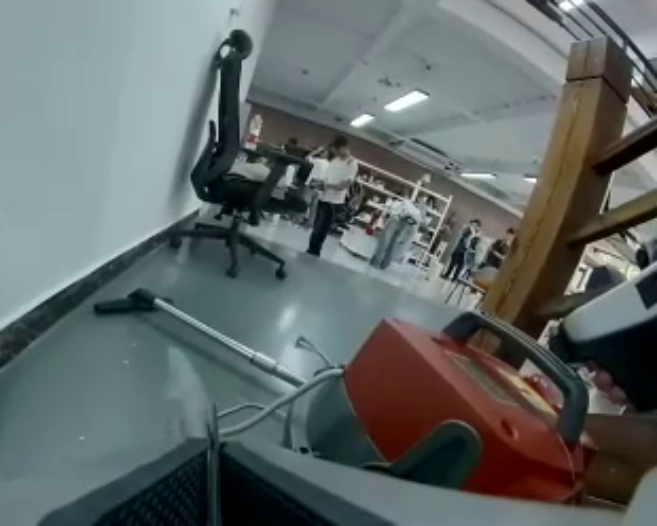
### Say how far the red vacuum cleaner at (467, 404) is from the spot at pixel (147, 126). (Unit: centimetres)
106.2 cm.

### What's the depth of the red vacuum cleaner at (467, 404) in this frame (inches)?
6.8 in.

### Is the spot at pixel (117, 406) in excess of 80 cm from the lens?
No.

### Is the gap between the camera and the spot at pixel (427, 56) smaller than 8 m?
Yes.

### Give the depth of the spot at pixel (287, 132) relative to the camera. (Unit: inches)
210.7 in.

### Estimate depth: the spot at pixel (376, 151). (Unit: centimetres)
577.0 cm.

